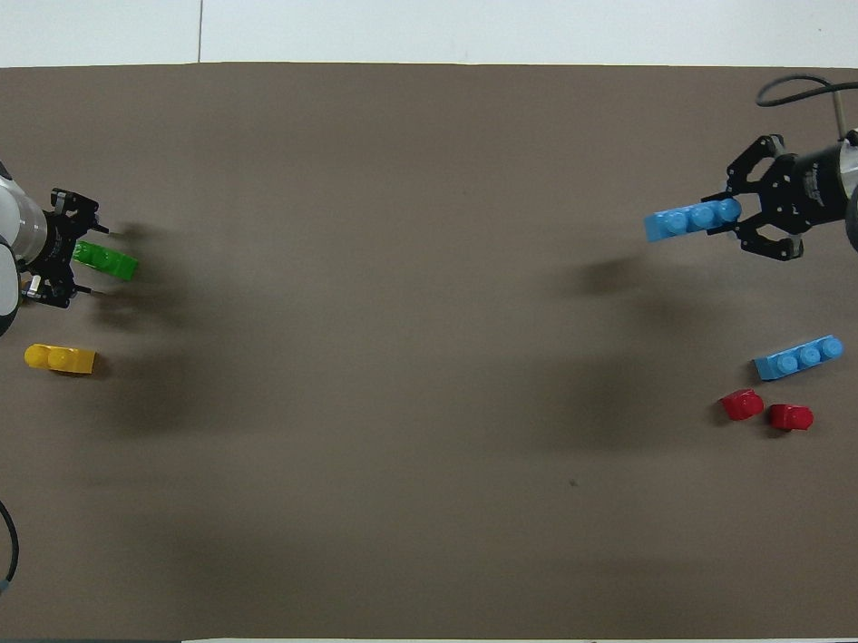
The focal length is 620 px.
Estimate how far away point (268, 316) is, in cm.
86.1
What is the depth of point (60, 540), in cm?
81.7
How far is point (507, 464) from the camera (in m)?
0.840
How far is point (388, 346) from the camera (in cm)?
85.2
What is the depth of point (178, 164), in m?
0.882
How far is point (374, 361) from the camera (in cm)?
85.3
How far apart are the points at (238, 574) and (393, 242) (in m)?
0.491
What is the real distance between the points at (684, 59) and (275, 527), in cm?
87.4
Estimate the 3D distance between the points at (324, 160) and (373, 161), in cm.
7.0
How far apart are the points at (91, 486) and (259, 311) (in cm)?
31.9
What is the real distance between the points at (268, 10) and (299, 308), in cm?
44.6
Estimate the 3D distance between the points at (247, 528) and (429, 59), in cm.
70.4
